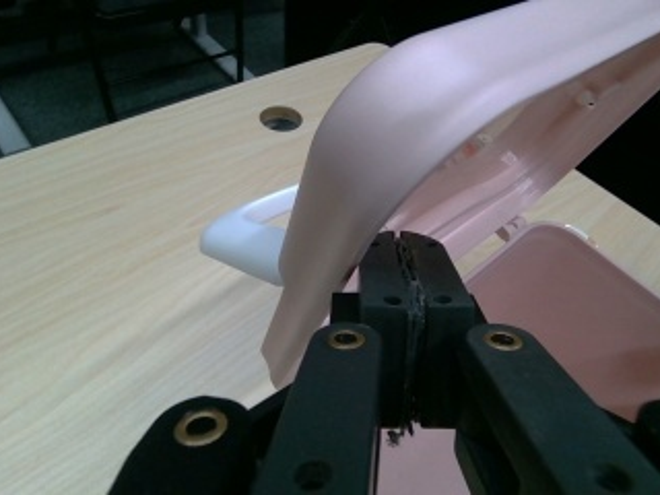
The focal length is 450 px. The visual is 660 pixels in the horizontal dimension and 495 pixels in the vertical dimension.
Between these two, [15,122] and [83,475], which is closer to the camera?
[83,475]

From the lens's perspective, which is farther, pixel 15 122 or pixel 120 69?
pixel 120 69

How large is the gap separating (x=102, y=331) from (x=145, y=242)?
8.7 centimetres

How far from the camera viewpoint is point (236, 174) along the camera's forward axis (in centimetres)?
46.2

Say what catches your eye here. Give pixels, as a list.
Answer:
- white handle (242, 234)

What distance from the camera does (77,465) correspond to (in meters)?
0.285

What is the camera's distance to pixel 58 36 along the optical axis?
1.677 metres

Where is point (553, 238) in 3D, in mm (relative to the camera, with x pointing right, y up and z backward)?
(148, 6, -286)

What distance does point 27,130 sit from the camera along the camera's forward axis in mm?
1377

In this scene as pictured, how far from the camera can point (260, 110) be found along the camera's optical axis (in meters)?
0.536

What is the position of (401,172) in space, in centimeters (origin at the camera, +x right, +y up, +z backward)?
(1.2, 1.3, -7.6)

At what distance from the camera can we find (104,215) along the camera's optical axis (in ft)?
1.343

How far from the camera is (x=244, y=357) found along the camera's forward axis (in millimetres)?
339

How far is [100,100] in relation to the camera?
1.503 m

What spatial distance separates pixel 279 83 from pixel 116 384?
408 mm

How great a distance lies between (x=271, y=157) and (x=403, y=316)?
424mm

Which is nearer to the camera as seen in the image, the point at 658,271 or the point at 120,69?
the point at 658,271

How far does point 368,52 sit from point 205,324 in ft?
1.590
